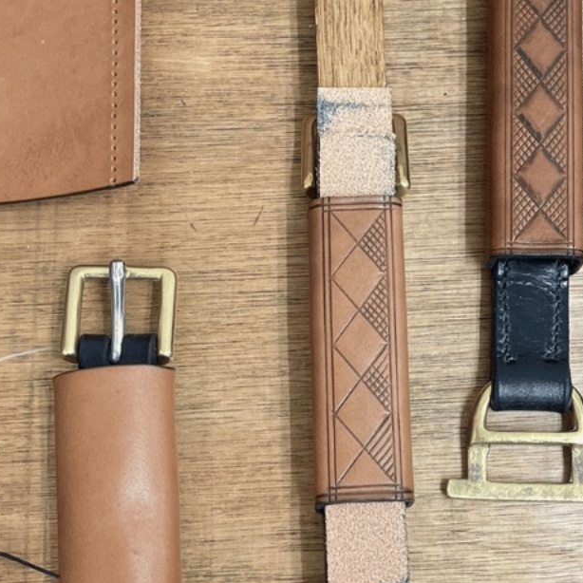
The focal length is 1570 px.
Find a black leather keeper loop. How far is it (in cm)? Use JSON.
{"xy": [530, 335], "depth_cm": 54.0}
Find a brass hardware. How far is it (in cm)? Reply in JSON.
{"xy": [529, 490], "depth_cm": 53.2}
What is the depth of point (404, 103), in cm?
56.6
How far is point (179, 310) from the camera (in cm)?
55.0
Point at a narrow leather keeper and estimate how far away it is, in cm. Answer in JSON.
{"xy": [360, 351], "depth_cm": 53.2}
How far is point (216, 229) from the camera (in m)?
0.556
